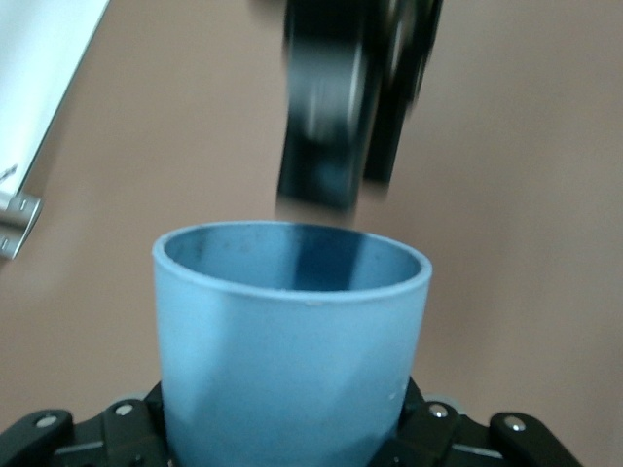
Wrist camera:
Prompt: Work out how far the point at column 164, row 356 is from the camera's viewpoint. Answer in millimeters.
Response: Approx. 119 mm

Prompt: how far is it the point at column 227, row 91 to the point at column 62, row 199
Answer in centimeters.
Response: Approx. 27.4 cm

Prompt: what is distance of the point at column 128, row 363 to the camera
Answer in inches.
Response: Approx. 19.1 in

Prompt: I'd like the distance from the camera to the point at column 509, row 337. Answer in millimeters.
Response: Approx. 489 mm

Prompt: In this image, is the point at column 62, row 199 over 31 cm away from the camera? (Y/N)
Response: Y

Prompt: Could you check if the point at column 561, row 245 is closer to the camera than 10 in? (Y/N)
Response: N

